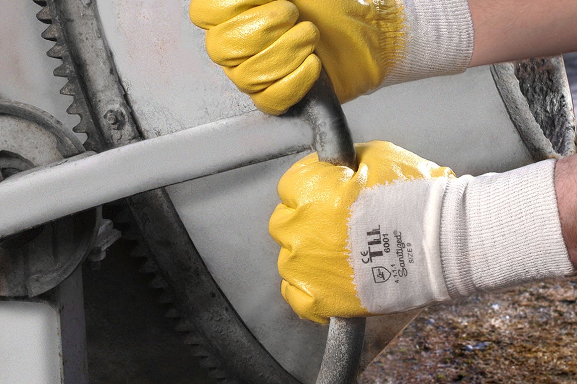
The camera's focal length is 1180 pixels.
Which has the lower depth value, the spot at pixel 163,171 or the spot at pixel 140,310?
=> the spot at pixel 163,171
Which has the lower depth value, the spot at pixel 558,110 or the spot at pixel 82,228?
=> the spot at pixel 82,228
In this picture, how far from the camera is the white knit glove cuff at 502,230, in centimetres?
=> about 68.5 cm
The yellow nitrile glove at 410,234 is how far from the camera, in centimetres?
=> about 68.4 cm
